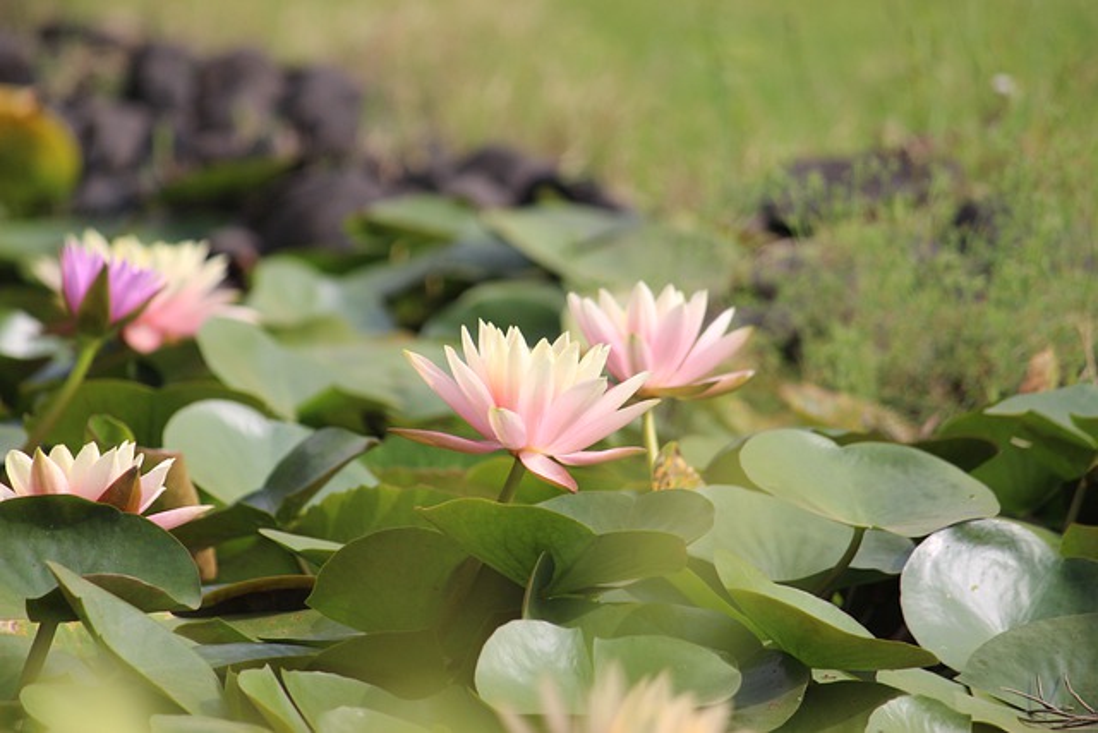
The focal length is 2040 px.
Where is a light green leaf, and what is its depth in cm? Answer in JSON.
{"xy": [865, 481], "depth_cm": 107.1}
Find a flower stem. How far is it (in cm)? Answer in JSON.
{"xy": [64, 392], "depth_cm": 123.1}
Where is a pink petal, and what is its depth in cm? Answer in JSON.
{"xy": [446, 440], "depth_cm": 95.1}
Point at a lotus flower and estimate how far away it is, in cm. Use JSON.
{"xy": [530, 402], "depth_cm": 94.1}
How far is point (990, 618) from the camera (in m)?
1.001
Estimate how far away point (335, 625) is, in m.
1.009
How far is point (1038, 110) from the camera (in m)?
1.572
